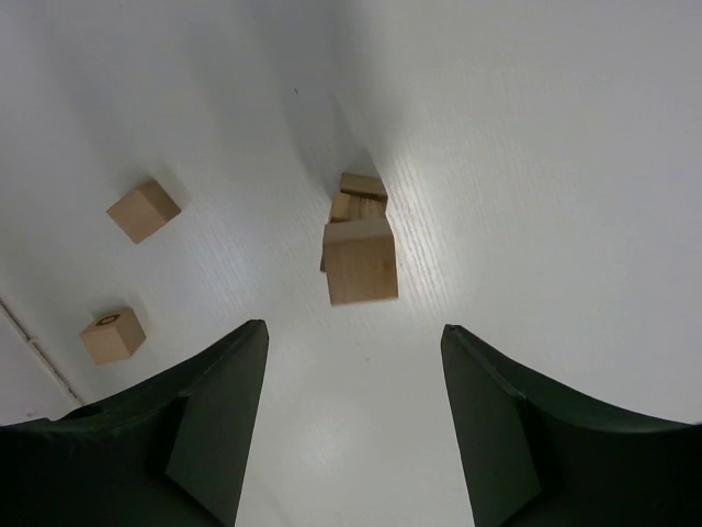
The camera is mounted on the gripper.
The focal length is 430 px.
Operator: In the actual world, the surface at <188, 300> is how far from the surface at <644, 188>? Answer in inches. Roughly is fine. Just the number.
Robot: 14
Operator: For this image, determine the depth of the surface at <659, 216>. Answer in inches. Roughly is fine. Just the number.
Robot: 13
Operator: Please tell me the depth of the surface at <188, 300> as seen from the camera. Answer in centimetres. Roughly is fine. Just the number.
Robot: 35
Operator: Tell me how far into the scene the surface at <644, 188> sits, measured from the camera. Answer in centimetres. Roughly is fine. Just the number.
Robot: 33
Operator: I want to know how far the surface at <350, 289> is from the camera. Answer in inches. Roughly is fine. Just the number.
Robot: 7
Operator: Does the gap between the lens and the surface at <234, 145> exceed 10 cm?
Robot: Yes.
